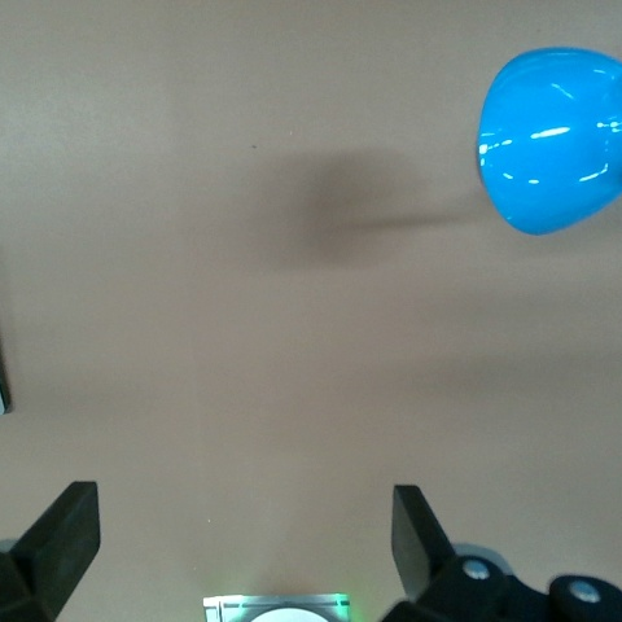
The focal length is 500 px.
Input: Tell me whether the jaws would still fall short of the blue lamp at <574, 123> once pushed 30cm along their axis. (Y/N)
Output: N.
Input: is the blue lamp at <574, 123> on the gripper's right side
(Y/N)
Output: Y.
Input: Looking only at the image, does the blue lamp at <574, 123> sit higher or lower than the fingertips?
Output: Higher.
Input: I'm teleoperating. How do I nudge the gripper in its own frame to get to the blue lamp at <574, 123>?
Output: Right: 17.9cm / up: 15.3cm / forward: 13.7cm.
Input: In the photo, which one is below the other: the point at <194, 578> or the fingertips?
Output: The point at <194, 578>.
